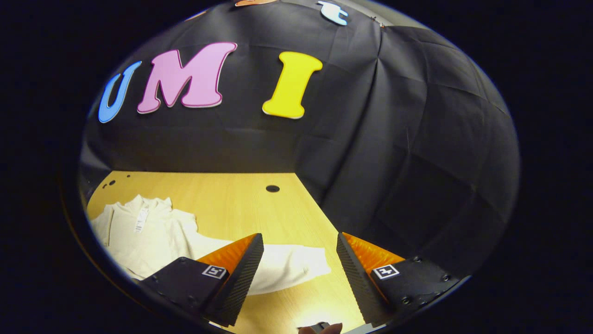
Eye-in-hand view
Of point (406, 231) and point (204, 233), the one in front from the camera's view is point (204, 233).
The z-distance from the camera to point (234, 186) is 50.7 cm.
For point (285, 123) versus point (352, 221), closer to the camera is point (285, 123).
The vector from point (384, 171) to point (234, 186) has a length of 60.2 cm.
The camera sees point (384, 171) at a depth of 54.7 cm.
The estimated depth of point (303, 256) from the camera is 27.7 cm.
